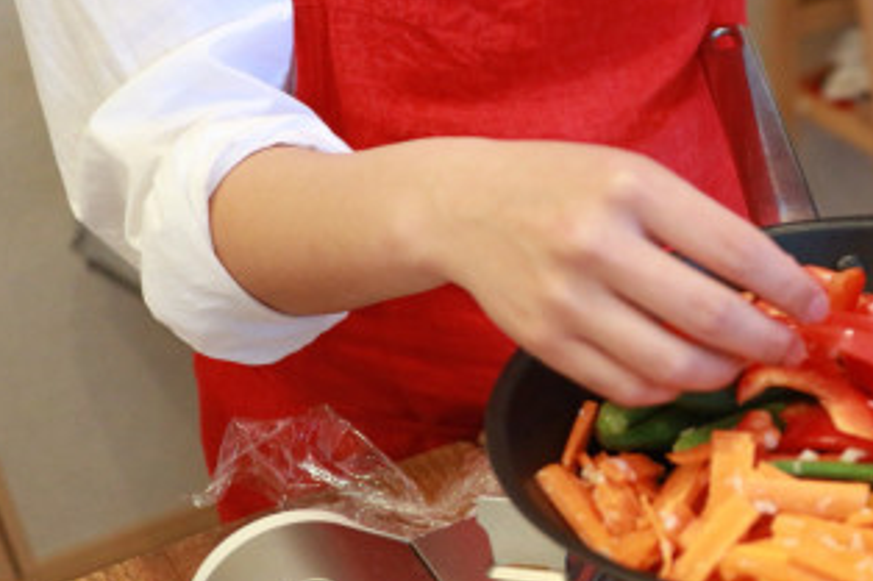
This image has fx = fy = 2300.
Depth to the plastic wrap bag, please. Give it in centimeters. Return JSON.
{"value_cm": 99.2}
